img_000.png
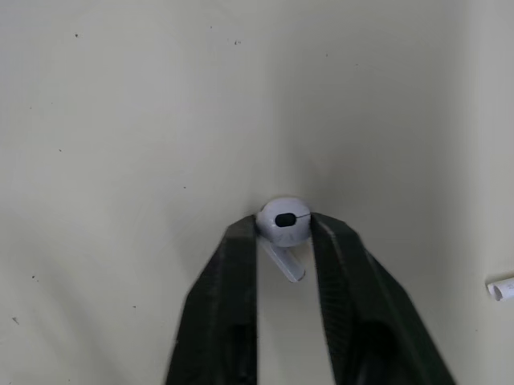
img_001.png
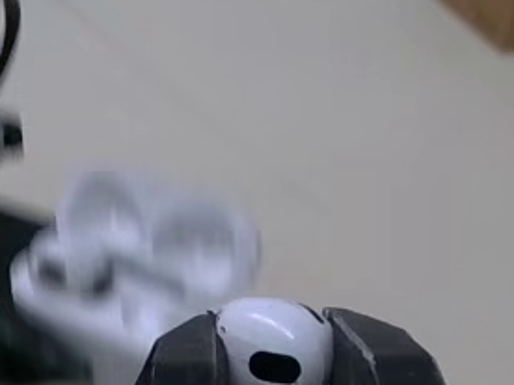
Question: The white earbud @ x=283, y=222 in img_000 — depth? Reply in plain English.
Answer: It's roughly 0.094 metres from the lens.

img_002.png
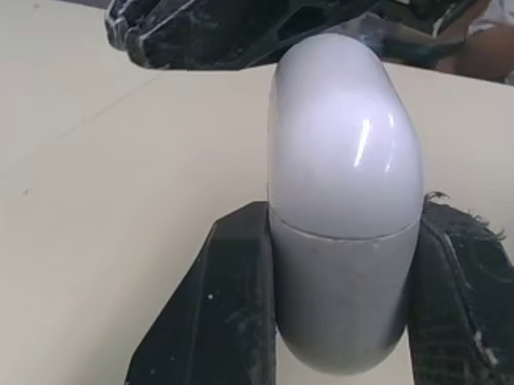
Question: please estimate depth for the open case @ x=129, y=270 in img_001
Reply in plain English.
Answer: The depth is 0.164 metres.

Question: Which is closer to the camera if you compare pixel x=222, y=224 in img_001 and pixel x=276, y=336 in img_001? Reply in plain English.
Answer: Going with pixel x=276, y=336 in img_001.

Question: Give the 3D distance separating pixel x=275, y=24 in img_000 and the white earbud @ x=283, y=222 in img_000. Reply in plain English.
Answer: Straight line: 0.055 metres.

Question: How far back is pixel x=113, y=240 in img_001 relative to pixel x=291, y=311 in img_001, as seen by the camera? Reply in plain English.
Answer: The gap is 0.070 metres.

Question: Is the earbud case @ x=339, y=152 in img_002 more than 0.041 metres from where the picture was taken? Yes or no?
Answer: yes

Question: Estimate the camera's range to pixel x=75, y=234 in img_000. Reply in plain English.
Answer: About 0.105 metres.

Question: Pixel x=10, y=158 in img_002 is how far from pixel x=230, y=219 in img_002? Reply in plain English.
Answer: ~0.302 metres

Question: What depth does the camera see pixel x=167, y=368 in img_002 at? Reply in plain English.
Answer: Pixel x=167, y=368 in img_002 sits about 0.065 metres away.

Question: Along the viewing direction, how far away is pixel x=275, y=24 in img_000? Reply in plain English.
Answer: Its depth is about 0.084 metres.

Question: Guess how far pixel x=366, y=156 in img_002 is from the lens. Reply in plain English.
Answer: Maybe 0.075 metres.

